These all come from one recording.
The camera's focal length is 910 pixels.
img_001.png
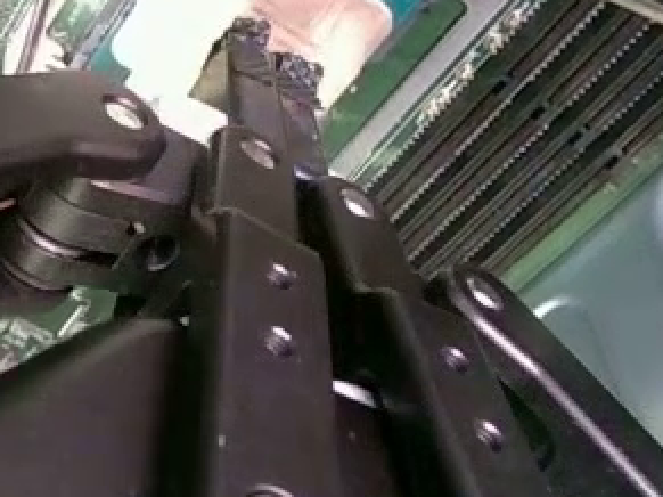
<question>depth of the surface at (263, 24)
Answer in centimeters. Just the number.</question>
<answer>16.4</answer>
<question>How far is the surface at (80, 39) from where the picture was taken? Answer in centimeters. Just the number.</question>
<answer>17.2</answer>
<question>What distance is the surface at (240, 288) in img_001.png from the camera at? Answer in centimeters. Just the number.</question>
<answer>8.8</answer>
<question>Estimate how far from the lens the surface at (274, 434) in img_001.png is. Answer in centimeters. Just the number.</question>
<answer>7.2</answer>
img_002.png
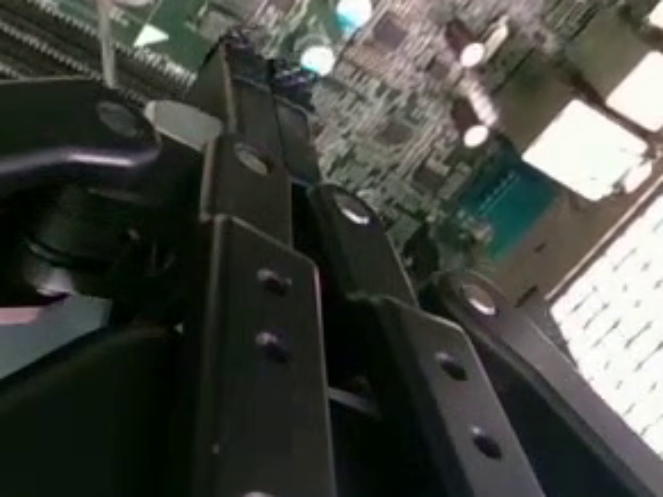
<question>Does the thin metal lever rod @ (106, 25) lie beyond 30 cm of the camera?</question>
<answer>Nope.</answer>
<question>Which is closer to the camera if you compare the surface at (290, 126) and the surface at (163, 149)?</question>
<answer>surface at (163, 149)</answer>
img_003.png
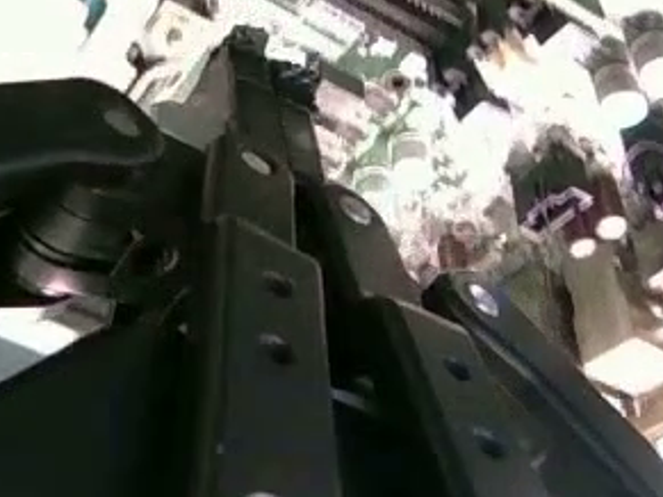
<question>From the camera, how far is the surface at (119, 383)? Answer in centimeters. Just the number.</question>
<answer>7.9</answer>
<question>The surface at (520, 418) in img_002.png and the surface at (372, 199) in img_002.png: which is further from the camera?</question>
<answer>surface at (372, 199) in img_002.png</answer>
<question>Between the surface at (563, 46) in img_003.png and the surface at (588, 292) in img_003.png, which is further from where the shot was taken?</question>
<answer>surface at (588, 292) in img_003.png</answer>
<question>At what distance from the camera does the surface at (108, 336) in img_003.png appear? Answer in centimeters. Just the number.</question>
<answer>8.4</answer>
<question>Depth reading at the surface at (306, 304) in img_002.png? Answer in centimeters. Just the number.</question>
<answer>9.3</answer>
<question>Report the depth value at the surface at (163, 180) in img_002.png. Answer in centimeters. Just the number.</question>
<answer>11.2</answer>
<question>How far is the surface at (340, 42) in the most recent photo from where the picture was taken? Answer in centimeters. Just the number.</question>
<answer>17.3</answer>
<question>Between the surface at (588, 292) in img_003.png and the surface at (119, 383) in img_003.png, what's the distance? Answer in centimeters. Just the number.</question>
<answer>15.3</answer>
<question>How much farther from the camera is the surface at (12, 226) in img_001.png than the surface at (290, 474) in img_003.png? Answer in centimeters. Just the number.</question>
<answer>3.3</answer>
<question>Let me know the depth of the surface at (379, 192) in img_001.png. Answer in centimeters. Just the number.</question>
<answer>20.0</answer>
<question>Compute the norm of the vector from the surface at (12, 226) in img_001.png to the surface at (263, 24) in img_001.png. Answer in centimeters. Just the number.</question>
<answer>7.6</answer>
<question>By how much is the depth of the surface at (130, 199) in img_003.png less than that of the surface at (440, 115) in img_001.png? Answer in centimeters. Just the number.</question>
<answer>8.3</answer>
